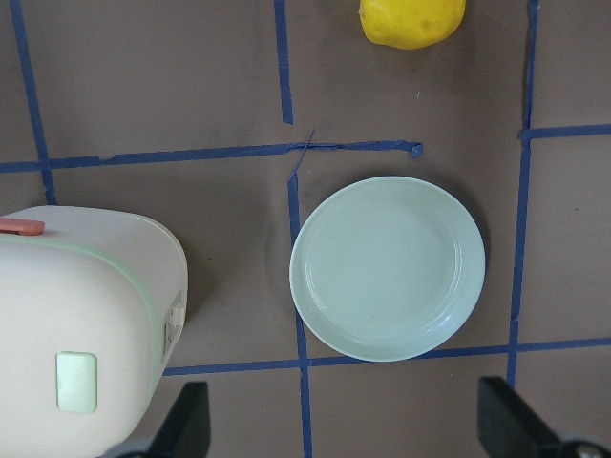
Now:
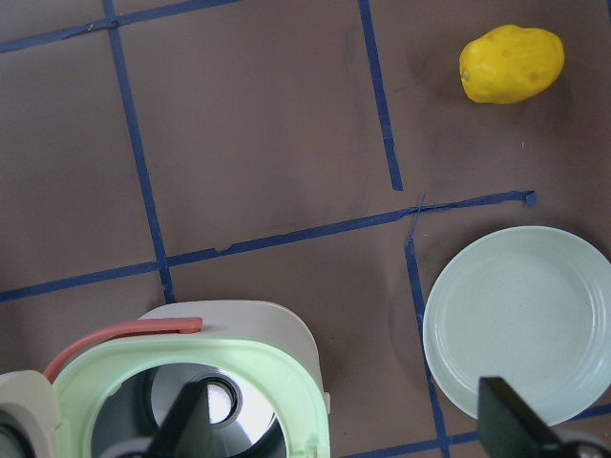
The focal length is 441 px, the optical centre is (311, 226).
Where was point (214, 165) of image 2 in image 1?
[101, 70]
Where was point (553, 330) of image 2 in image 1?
[416, 277]
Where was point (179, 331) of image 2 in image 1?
[18, 232]
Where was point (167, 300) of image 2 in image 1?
[48, 201]
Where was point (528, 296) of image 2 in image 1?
[398, 243]
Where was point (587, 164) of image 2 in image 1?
[477, 124]
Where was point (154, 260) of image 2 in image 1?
[36, 160]
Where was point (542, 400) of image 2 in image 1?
[396, 337]
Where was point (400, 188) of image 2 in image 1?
[290, 121]
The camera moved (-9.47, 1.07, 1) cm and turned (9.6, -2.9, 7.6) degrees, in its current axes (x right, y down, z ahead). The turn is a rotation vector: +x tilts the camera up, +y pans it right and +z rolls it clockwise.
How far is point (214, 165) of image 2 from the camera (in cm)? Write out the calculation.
Match in image 1: (101, 70)
Lens distortion: small
Without the rotation = (101, 70) rotated by (-9.6, 2.9, -7.6) degrees = (122, 177)
Disparity in x = 122 - 214 = -92 px
Pixels from centre = 122 - 311 = -189 px
Depth = (focal length * move right - pixels from centre * move ahead) / disparity = (441 * (-9.47) - (-189) * 1) / (-92) = (-4176.27 - (-189)) / (-92) = -3987.27 / (-92) = 43.3 cm
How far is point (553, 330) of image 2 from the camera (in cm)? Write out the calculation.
Match in image 1: (416, 277)
Lens distortion: small
Without the rotation = (416, 277) rotated by (-9.6, 2.9, -7.6) degrees = (455, 338)
Disparity in x = 455 - 553 = -98 px
Pixels from centre = 455 - 311 = 144 px
Depth = (focal length * move right - pixels from centre * move ahead) / disparity = (441 * (-9.47) - 144 * 1) / (-98) = (-4176.27 - 144) / (-98) = -4320.27 / (-98) = 44.1 cm
